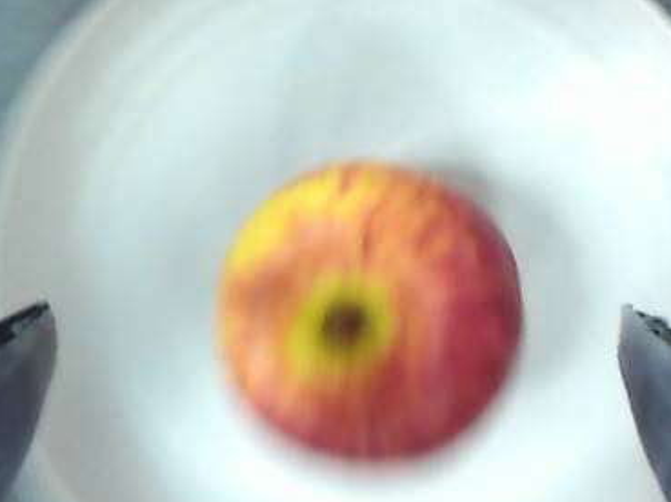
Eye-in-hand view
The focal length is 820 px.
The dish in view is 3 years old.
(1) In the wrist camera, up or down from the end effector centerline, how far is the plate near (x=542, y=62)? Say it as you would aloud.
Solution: up two centimetres
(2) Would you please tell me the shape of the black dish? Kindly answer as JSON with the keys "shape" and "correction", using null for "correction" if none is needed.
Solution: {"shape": "round", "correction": "The dish is white, not black."}
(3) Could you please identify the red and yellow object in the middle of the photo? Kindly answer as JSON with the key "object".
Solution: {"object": "apple"}
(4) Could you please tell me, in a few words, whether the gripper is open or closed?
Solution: The gripper is open.
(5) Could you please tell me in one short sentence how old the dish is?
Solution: The dish is 3 years old.
